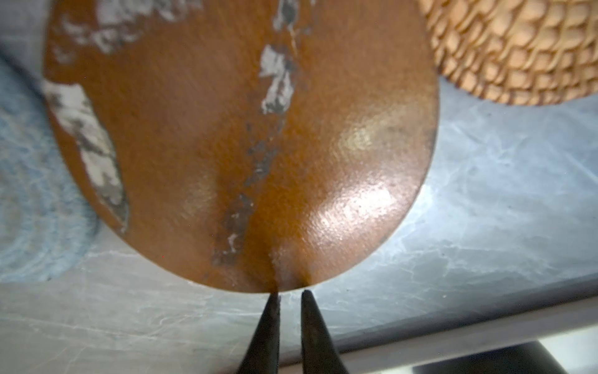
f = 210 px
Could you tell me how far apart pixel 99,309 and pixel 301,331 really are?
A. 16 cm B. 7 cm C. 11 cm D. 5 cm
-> C. 11 cm
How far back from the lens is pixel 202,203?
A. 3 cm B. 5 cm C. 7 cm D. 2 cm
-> C. 7 cm
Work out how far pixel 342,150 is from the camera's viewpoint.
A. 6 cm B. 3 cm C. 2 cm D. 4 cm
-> A. 6 cm
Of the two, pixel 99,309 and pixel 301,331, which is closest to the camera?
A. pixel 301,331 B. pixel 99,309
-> A. pixel 301,331
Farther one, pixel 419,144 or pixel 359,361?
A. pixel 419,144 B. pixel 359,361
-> B. pixel 359,361
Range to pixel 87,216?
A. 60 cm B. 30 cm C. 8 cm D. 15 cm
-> C. 8 cm
